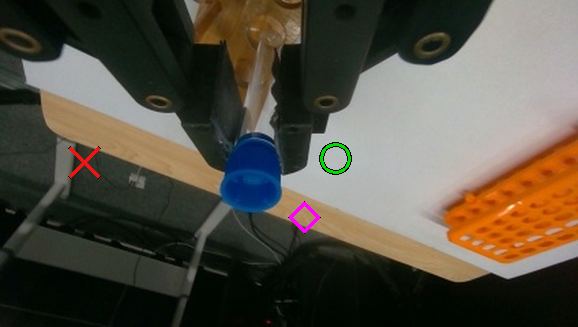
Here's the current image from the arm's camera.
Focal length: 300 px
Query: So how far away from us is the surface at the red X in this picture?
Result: Around 54.5 in.
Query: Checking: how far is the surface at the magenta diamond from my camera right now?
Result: Roughly 19.4 in from the viewpoint.
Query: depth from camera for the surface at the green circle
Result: Roughly 14.2 in from the viewpoint.
